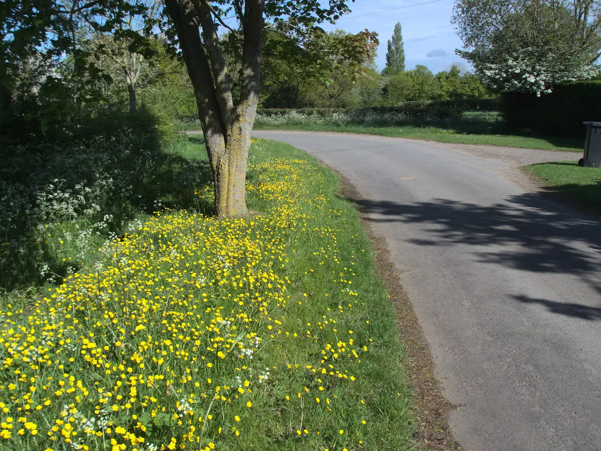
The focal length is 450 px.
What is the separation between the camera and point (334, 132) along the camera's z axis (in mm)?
29547

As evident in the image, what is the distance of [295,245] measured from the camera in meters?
6.50

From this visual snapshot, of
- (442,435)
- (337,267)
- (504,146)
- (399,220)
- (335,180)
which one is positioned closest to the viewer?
(442,435)

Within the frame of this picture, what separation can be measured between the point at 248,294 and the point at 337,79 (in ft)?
147

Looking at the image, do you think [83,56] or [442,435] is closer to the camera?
[442,435]

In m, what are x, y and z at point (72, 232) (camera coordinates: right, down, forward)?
(-3.43, 0.11, 6.70)

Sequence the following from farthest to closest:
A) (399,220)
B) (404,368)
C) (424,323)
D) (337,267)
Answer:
(399,220), (337,267), (424,323), (404,368)

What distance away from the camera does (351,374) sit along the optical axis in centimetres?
376

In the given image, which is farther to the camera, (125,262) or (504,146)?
(504,146)

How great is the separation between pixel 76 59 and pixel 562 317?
277 inches

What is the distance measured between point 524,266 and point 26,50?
289 inches

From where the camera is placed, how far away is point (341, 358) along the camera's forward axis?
157 inches

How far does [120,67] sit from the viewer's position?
16016 mm

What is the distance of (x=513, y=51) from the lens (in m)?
24.1

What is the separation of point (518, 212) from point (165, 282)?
7072 mm

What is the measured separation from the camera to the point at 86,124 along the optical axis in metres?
11.4

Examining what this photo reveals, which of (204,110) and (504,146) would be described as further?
(504,146)

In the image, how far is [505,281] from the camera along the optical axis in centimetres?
580

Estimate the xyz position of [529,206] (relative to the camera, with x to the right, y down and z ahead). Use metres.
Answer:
(4.79, -0.40, 9.31)

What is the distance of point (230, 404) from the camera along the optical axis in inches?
127

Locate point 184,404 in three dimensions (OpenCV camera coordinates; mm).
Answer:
(-744, 1153, 2867)

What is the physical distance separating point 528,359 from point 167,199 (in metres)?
7.30

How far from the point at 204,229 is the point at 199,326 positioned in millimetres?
3078
